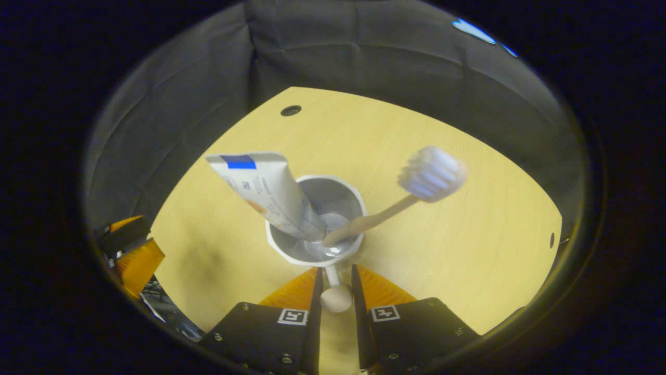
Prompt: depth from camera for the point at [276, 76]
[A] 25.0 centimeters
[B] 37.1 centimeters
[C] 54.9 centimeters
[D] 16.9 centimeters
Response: C

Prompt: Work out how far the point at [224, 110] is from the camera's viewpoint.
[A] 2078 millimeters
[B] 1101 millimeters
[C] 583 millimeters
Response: C

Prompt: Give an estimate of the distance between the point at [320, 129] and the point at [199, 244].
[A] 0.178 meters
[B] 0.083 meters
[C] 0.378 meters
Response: C

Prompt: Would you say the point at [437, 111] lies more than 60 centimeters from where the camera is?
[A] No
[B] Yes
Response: A

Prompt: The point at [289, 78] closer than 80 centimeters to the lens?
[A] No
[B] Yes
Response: B

